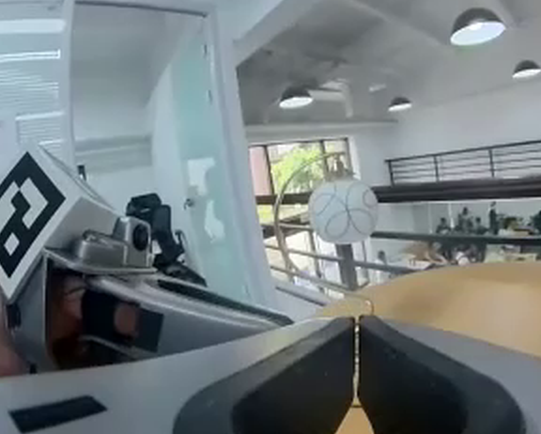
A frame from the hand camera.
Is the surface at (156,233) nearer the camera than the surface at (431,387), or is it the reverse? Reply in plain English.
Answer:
Depth-wise, of the surface at (156,233) and the surface at (431,387), the nearer is the surface at (431,387).
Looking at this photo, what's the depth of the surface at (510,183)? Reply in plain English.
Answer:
The distance from the camera to the surface at (510,183) is 0.75 m.
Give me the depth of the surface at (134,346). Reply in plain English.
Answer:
The scene depth at the surface at (134,346) is 0.13 m.
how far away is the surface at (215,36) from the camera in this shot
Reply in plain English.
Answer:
Seen from the camera, the surface at (215,36) lies at a depth of 1.81 m.
